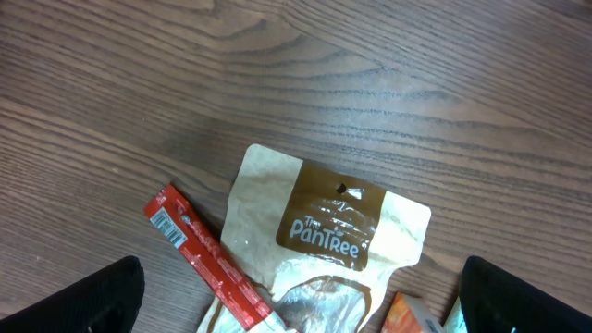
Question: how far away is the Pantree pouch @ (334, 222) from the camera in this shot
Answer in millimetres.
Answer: Around 221 millimetres.

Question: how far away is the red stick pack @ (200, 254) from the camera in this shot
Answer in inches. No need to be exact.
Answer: Estimated at 9 inches.

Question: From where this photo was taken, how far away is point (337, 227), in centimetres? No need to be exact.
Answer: Somewhere near 22 centimetres.

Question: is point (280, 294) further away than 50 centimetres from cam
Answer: No

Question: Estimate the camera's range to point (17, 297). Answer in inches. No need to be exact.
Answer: About 10 inches.

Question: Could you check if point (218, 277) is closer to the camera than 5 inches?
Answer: No

